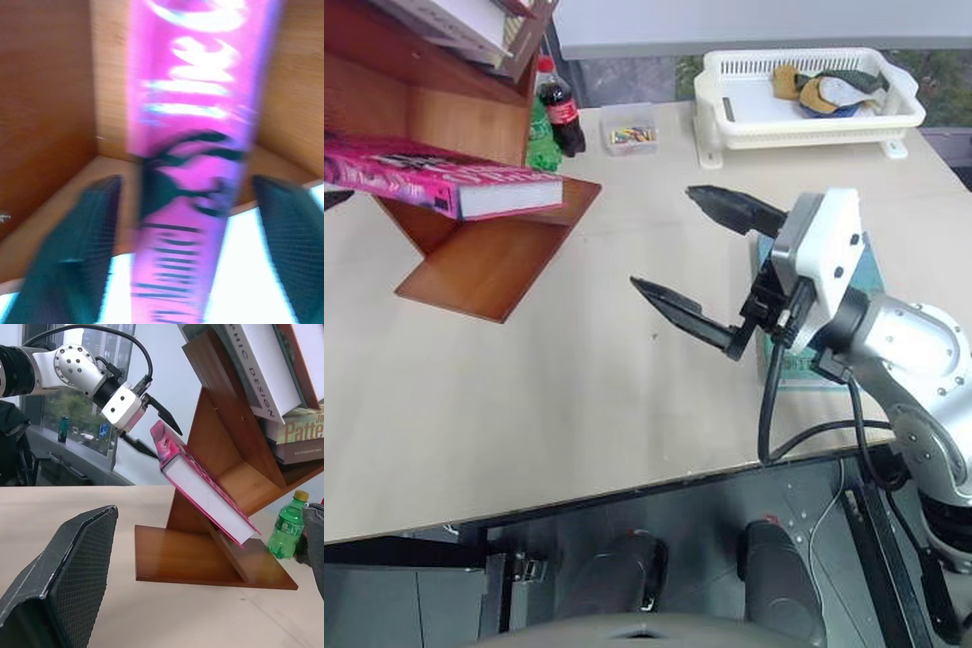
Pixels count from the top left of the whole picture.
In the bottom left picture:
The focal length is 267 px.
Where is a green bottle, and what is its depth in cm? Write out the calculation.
Location: (288, 534)
Edge pixels: (278, 558), (301, 490)
Size in pixels = √((301 − 278)² + (558 − 490)²) = 72 px
Actual size ≈ 15.4 cm
Distance from the camera = focal length × actual size ÷ size in pixels = 267 × 15.4 ÷ 72 = 57.1 cm
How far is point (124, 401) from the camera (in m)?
0.371
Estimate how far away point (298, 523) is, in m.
0.537
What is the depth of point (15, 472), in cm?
105.2
